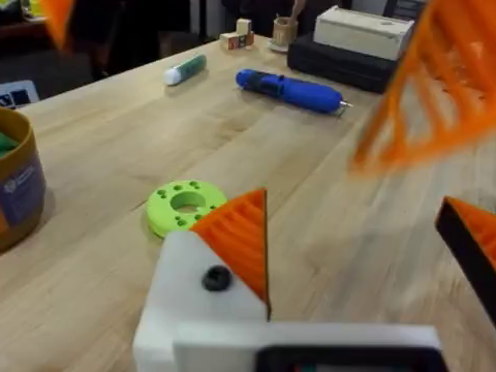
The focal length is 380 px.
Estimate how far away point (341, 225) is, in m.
0.436
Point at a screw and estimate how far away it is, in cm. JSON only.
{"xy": [218, 277], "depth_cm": 12.5}
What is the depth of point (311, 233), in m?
0.421
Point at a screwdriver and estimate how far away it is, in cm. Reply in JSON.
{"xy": [312, 96], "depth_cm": 65.8}
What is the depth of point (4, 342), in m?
0.289
